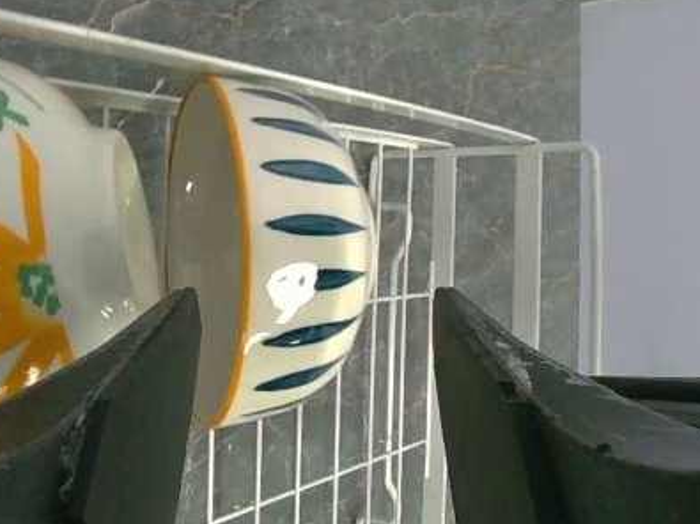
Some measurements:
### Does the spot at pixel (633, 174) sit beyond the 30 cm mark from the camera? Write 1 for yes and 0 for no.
1

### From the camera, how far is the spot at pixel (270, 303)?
approximately 17.8 cm

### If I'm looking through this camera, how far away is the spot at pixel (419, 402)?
approximately 48.0 cm

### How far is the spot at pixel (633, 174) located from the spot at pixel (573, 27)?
approximately 15.4 cm

